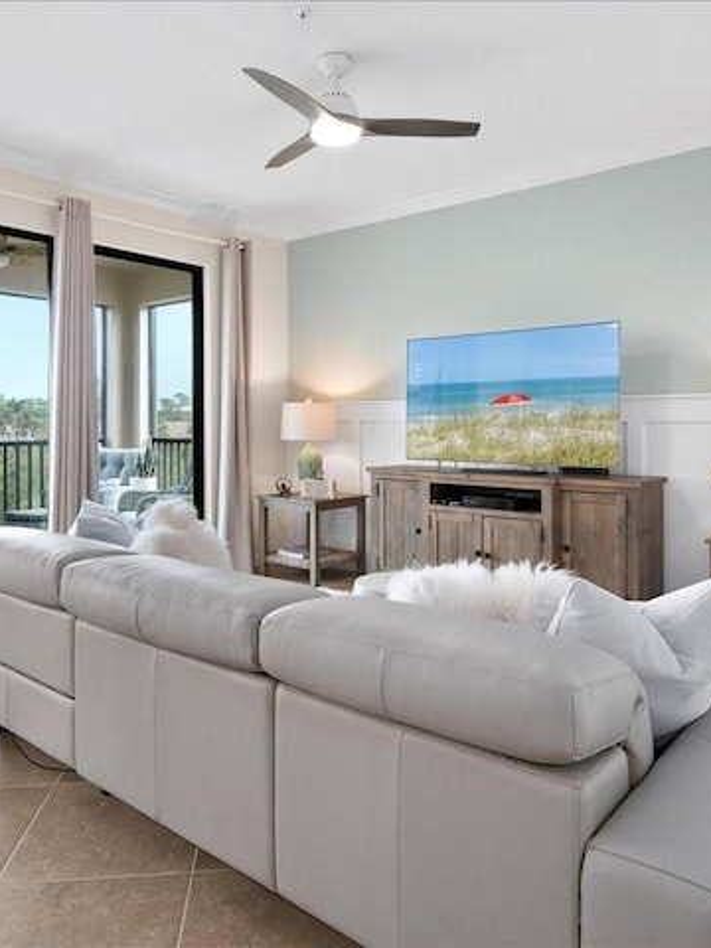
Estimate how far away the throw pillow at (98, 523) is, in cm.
281.6
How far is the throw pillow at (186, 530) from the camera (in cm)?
252.3
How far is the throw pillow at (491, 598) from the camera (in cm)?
156.8
